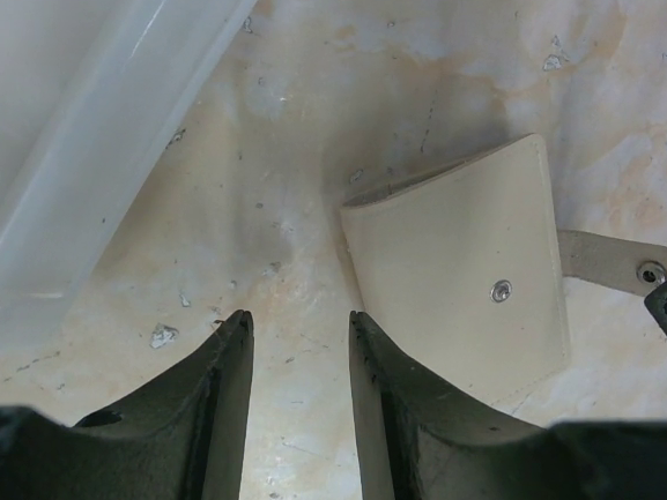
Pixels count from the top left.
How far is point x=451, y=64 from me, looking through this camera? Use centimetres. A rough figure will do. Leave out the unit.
17
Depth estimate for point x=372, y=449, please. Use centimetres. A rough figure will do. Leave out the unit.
10
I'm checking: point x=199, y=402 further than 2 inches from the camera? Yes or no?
Yes.
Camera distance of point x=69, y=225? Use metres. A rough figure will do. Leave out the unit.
0.11
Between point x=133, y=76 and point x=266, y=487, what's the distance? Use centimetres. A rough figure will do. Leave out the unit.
17
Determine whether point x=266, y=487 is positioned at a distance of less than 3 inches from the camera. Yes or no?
No.
